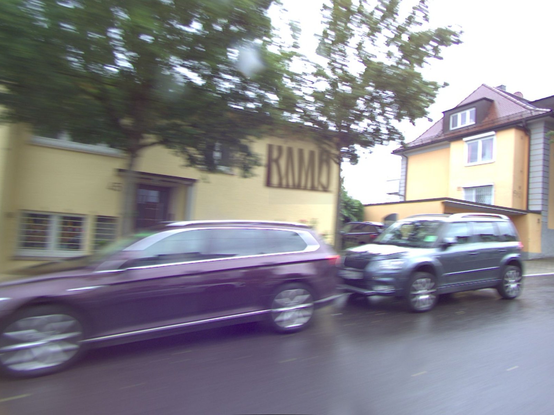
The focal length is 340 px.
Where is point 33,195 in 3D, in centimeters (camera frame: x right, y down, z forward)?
(-664, -32, 926)

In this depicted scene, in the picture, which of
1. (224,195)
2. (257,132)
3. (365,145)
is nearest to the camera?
(257,132)

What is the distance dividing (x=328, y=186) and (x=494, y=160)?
12.3 m

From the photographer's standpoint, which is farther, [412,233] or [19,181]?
[19,181]

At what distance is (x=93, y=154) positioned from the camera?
32.6 feet

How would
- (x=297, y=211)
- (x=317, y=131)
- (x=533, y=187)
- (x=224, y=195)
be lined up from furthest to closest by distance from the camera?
(x=533, y=187) > (x=297, y=211) > (x=224, y=195) > (x=317, y=131)

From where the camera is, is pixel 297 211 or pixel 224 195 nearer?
pixel 224 195

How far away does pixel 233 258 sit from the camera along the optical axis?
4.06 m

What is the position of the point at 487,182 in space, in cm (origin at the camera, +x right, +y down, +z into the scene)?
(1231, -142, 2000)

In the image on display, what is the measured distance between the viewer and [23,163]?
921 centimetres

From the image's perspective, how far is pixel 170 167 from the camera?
10954 mm

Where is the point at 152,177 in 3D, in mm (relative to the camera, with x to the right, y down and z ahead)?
(-3685, -854, 10075)

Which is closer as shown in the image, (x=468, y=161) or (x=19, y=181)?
(x=19, y=181)

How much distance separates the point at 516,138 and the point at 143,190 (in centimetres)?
1993

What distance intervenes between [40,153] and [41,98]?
4.89 metres

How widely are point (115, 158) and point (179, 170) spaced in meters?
1.90

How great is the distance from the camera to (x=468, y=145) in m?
23.1

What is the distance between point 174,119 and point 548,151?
2094 centimetres

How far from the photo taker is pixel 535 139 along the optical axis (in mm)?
18831

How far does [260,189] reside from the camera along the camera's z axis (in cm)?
1239

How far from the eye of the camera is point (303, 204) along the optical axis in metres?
13.2

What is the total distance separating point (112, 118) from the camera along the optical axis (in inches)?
253

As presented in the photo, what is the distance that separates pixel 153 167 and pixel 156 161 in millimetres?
194
